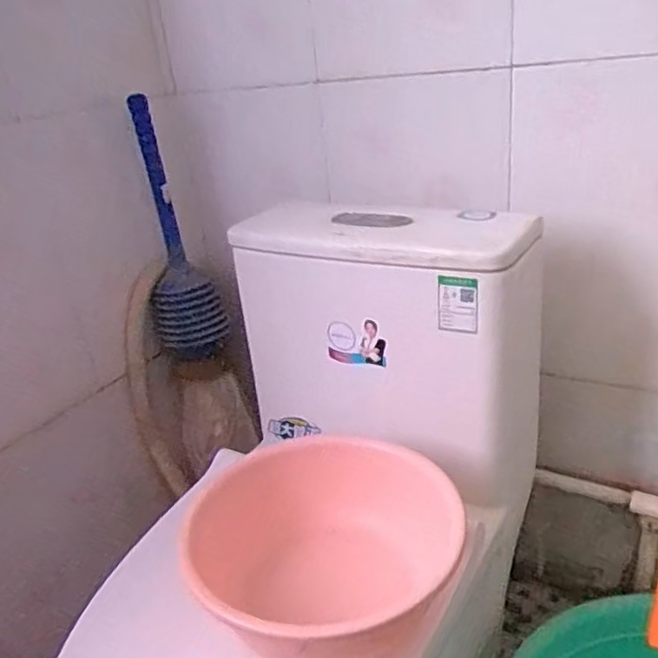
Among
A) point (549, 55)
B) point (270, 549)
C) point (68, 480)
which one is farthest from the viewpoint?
point (68, 480)

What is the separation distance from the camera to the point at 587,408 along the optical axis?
972 mm

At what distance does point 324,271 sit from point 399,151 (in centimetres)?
32.0

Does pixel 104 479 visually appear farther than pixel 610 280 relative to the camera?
Yes

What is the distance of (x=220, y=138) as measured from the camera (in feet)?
3.751

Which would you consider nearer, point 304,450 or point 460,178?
point 304,450

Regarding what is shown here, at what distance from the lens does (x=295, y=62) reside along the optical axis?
3.269ft

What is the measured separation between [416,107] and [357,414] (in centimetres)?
46.8

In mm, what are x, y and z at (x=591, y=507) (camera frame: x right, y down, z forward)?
(461, 313, 1091)

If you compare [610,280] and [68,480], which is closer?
[610,280]

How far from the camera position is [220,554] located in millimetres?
686

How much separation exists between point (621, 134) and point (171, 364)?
83.4cm

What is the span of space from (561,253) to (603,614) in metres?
0.500

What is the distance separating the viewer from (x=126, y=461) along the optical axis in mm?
1294

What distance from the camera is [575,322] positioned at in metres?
0.941

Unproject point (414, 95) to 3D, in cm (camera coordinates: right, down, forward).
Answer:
(12.7, -34.7, 93.6)

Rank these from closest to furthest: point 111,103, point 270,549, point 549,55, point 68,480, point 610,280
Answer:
point 270,549 → point 549,55 → point 610,280 → point 111,103 → point 68,480

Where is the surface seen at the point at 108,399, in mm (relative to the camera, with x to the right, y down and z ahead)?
(-428, 138, 1214)

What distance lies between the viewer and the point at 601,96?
82.5 cm

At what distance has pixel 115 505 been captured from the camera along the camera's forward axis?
1315 mm

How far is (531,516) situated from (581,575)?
0.125 metres

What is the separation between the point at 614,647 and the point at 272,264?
26.40 inches

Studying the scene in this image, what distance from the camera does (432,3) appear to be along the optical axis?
33.80 inches
